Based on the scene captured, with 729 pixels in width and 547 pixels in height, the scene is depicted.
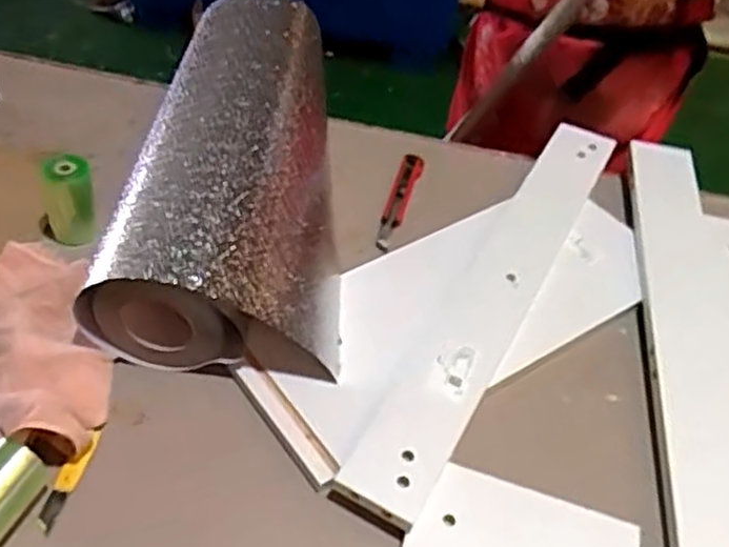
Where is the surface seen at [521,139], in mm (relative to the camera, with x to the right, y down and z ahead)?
(227, -200, 1189)

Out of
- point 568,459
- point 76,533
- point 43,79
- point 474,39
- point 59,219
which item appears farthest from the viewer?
point 474,39

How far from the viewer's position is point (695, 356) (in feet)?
2.753

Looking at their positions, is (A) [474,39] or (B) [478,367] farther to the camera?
(A) [474,39]

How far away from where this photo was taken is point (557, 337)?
33.16 inches

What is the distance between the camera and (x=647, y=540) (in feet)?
2.277

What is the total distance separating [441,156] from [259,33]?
28.8 centimetres

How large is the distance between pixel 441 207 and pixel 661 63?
433 mm

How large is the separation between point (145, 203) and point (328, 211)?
22.8cm

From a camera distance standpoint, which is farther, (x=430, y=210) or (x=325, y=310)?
(x=430, y=210)

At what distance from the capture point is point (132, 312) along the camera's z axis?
2.293 ft

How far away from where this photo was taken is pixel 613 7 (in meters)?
1.081

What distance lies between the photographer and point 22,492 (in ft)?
2.017

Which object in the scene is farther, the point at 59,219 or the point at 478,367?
the point at 59,219

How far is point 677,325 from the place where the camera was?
0.867m

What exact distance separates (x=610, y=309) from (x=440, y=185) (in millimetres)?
256

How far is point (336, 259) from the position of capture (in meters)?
0.855

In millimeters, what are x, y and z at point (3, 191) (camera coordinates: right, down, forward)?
(-459, -104, 917)

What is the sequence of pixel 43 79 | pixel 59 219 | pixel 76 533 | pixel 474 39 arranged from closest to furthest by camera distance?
1. pixel 76 533
2. pixel 59 219
3. pixel 43 79
4. pixel 474 39

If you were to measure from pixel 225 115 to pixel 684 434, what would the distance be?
0.569 metres

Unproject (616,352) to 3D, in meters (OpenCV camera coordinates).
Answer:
(0.257, 0.083, 0.841)

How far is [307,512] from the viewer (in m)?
0.667

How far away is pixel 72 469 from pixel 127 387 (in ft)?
0.342
